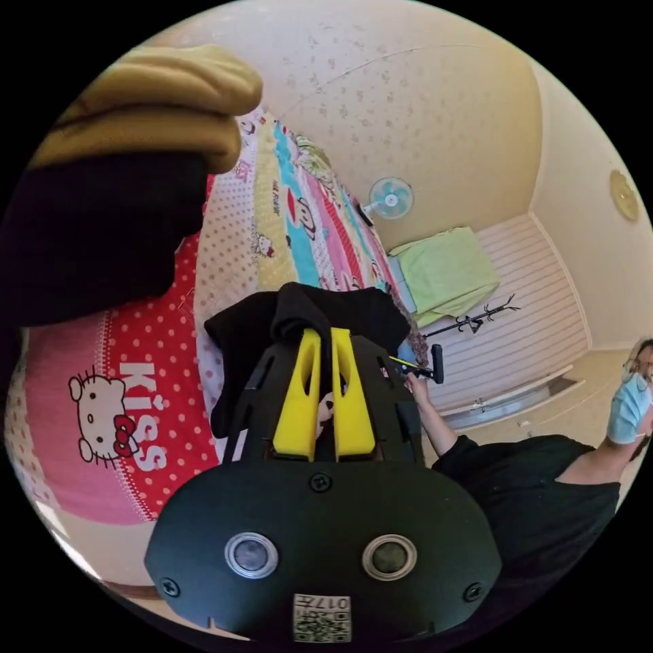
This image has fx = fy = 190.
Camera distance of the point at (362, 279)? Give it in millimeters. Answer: It's roughly 763 millimeters from the lens.
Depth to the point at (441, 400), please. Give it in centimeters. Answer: Close to 215.9 centimeters.
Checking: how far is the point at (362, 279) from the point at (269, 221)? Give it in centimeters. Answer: Somewhere around 46.9 centimeters.
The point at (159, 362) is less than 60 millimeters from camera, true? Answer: No
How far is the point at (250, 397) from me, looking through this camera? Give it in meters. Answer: That's 0.076 meters.
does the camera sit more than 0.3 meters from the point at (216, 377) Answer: No
